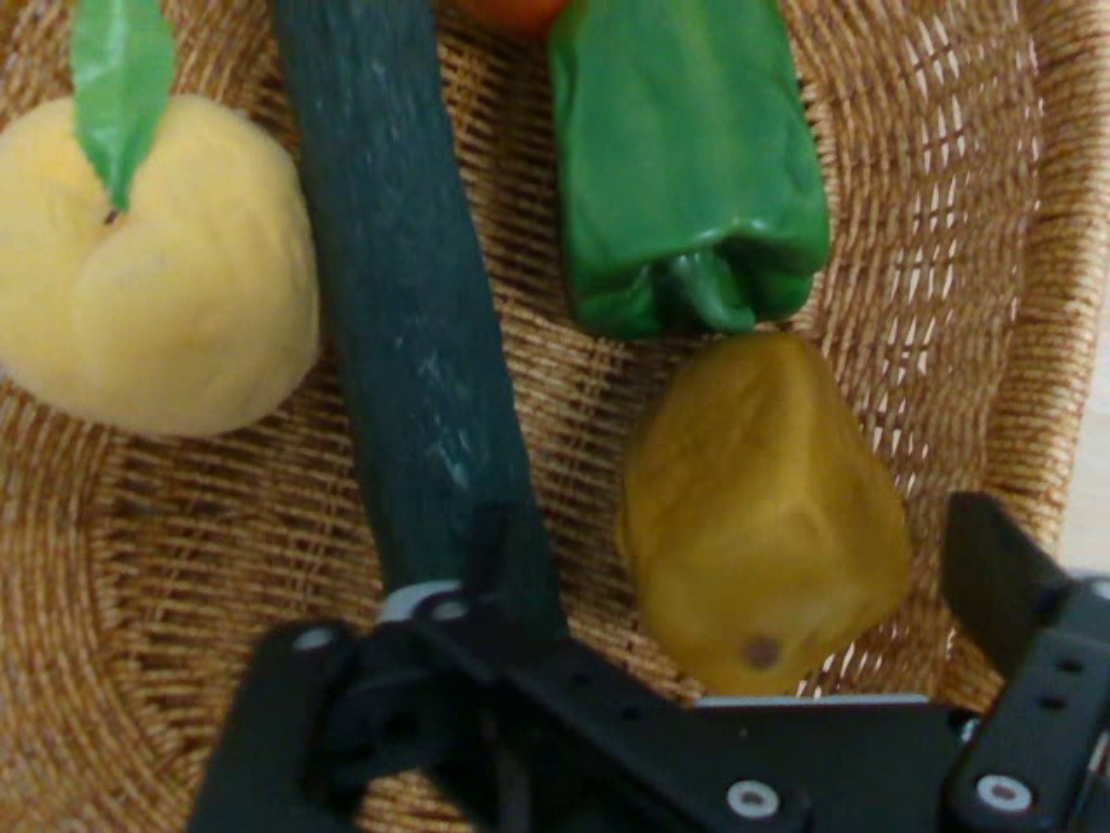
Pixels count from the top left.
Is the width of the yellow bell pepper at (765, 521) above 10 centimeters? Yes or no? No
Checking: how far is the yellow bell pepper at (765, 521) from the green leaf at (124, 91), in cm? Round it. Around 16 centimeters
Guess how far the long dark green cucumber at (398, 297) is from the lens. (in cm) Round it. Around 23 centimeters
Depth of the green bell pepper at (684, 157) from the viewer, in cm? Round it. Around 24 centimeters
